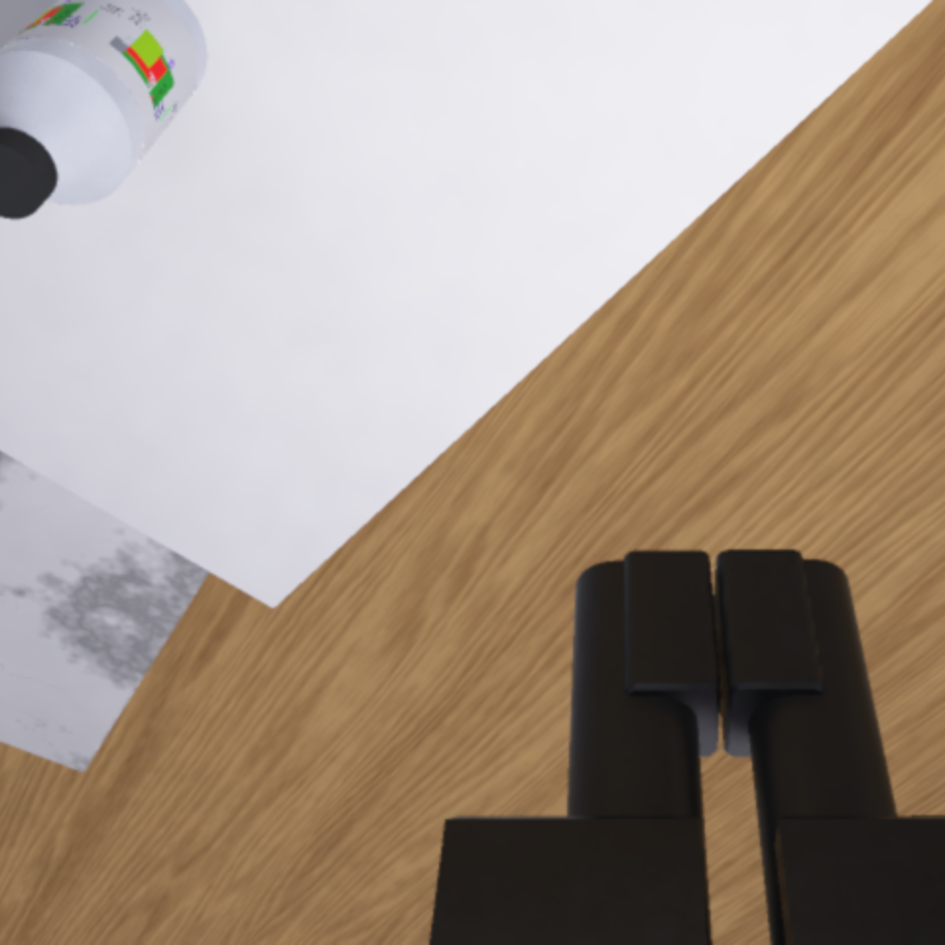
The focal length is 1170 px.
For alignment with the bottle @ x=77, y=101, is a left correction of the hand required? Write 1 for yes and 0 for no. 1
